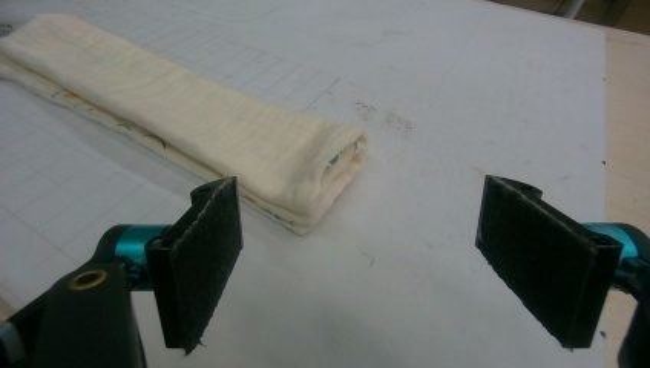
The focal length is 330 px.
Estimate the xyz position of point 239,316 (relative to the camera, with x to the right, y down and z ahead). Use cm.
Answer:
(-3.6, 5.7, 14.3)

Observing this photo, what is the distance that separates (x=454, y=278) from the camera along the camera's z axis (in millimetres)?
159

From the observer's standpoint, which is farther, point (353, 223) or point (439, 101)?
point (439, 101)

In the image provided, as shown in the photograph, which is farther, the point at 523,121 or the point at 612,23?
the point at 612,23

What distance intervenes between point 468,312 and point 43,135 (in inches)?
10.68

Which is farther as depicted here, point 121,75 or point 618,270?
point 121,75

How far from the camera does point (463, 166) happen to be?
0.692 ft

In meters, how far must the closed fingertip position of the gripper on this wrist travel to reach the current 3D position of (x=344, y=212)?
0.07

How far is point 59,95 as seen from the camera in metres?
0.23

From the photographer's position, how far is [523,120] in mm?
247

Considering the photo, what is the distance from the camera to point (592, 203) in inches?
7.65

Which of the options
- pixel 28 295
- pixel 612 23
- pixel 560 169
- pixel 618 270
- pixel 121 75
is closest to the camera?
pixel 618 270

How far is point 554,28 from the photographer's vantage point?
0.37 m

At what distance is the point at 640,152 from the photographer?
0.23 metres

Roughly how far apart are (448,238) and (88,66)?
27.1 centimetres

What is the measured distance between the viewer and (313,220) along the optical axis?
165mm

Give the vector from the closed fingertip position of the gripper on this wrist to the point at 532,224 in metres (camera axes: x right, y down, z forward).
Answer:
(0.040, 0.003, -0.034)

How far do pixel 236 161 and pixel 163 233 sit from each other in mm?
112

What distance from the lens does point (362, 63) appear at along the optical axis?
0.29 meters

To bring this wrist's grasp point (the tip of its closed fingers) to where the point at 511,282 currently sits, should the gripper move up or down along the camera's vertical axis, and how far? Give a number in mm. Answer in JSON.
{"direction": "down", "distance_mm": 19}

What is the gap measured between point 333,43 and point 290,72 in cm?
6.9

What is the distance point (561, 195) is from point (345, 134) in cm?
13.5

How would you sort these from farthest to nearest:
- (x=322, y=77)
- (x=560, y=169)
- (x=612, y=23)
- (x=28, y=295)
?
(x=612, y=23) > (x=322, y=77) > (x=560, y=169) > (x=28, y=295)

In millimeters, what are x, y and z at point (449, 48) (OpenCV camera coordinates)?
(122, -131, 322)

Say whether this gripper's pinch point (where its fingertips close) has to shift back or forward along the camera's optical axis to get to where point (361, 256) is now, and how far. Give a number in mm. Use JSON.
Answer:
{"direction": "forward", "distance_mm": 53}

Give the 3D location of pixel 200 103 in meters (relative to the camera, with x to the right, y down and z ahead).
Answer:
(-0.080, -0.052, 0.215)

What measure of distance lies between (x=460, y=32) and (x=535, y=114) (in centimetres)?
14.2
